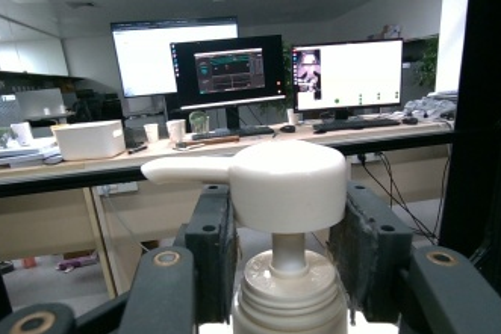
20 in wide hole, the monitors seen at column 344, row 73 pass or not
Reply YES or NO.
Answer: YES
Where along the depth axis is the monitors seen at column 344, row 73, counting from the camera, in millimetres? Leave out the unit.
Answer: 1710
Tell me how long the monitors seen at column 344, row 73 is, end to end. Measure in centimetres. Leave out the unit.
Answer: 56.9
